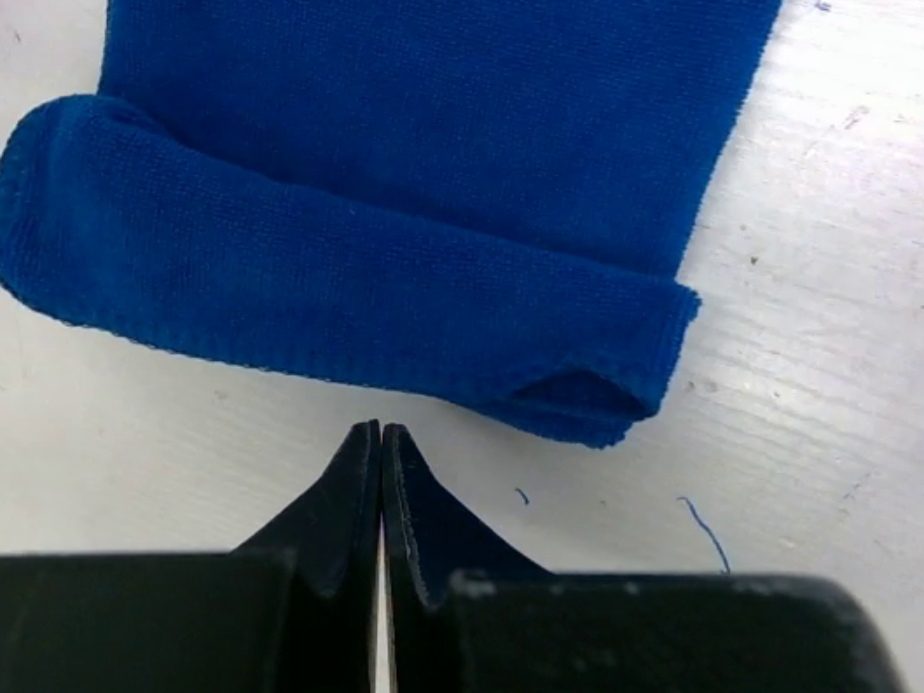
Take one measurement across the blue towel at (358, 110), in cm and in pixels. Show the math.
True size ≈ 13.8 cm
Edge pixels: (105, 52), (703, 189)
Apparent size = √((703 − 105)² + (189 − 52)²) = 613 px
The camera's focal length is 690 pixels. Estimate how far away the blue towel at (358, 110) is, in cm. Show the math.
Depth = focal length × true size / apparent size = 690 × 13.8 / 613 = 15.5 cm
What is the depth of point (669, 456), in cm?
16.2
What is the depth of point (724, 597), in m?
0.033
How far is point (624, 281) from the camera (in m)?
0.132
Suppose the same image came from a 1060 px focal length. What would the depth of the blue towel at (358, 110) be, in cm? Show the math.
Depth = focal length × true size / apparent size = 1060 × 13.8 / 613 = 23.9 cm
